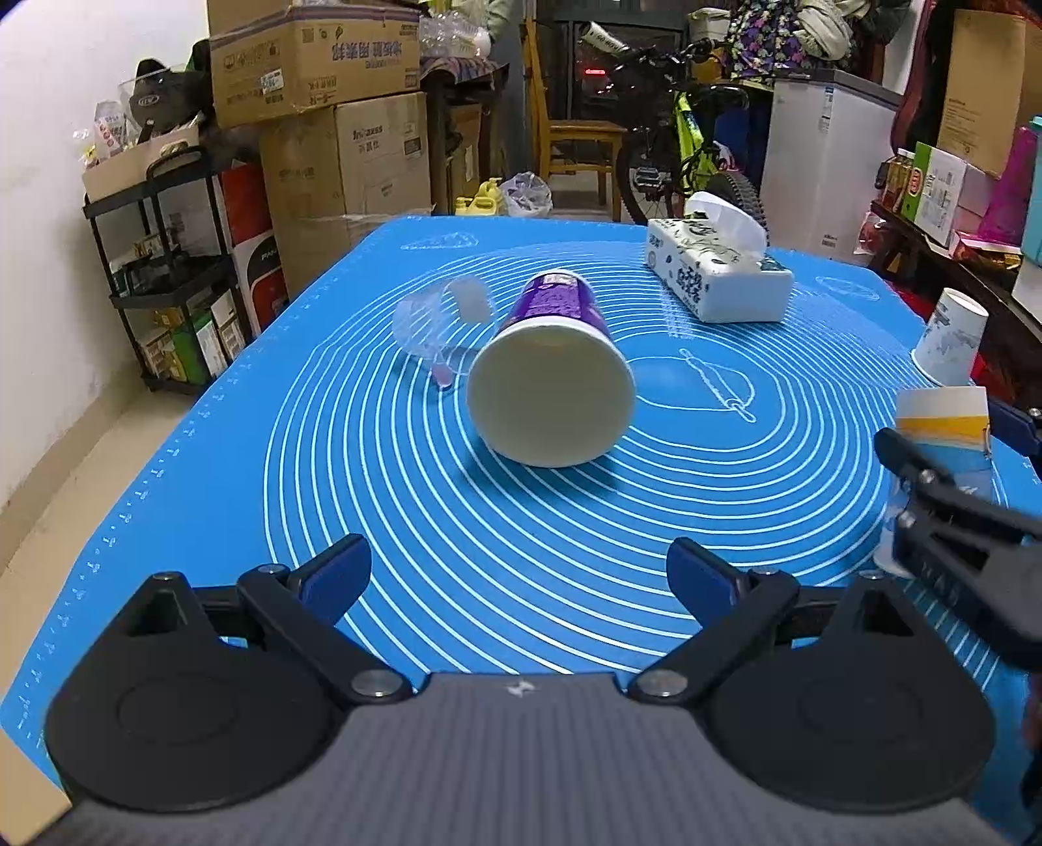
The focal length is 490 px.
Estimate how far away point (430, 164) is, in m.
1.210
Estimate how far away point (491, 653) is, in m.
0.176
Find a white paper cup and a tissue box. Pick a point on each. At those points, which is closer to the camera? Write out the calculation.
White paper cup: pixel (551, 392), depth ≈ 22.5 cm
Tissue box: pixel (725, 286), depth ≈ 35.0 cm
Compare the depths: 22.5 < 35.0
Closer to the camera: white paper cup
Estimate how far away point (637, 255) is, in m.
0.485
